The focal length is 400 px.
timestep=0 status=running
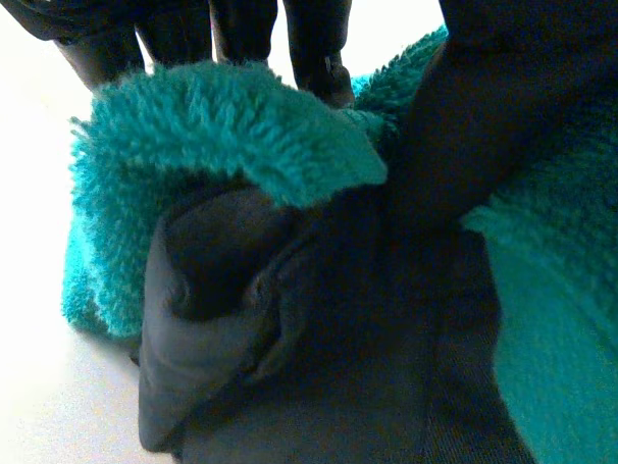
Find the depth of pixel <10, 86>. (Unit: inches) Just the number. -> 15.4
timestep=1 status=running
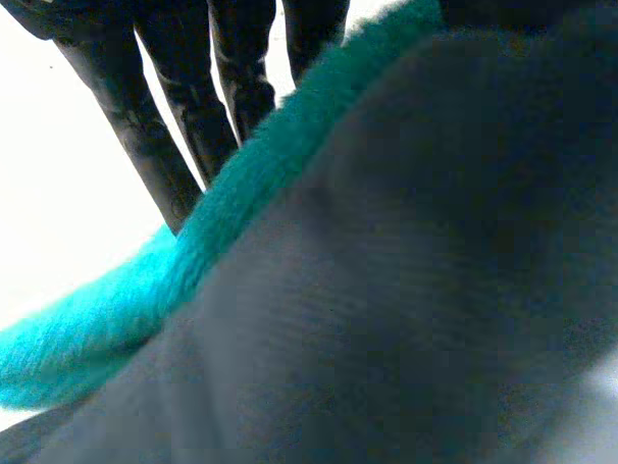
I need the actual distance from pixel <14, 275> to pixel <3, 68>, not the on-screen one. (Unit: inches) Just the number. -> 9.0
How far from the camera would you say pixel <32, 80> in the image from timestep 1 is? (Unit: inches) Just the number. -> 17.6
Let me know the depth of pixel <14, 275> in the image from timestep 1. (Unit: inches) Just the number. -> 17.2
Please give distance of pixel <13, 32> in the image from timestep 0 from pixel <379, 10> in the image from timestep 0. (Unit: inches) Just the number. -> 15.9
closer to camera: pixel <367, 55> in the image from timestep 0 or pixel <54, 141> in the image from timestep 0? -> pixel <54, 141> in the image from timestep 0
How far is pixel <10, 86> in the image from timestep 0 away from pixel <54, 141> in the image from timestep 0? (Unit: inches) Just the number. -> 3.2
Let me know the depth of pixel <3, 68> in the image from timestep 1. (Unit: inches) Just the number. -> 17.2
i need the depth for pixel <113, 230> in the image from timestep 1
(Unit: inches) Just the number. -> 18.9
